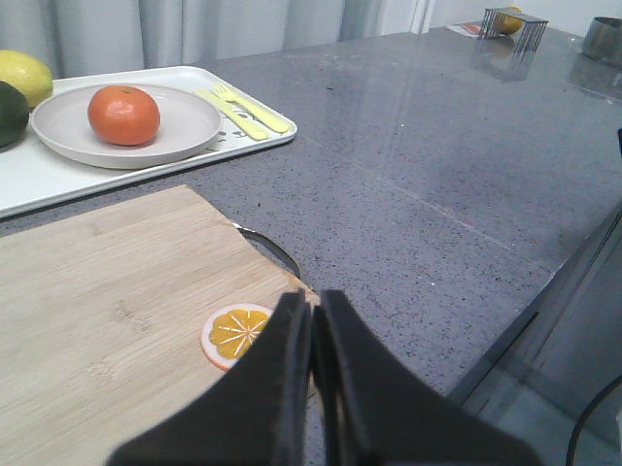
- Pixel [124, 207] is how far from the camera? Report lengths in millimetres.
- ~418 mm.
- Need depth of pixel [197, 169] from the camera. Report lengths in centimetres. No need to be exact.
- ~52 cm.
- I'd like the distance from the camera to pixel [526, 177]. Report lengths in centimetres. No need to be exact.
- ~61 cm.
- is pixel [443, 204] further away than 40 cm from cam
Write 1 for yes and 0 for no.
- 1
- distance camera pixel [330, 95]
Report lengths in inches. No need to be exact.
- ~30 in.
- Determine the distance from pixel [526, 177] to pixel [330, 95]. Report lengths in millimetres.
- ~323 mm.
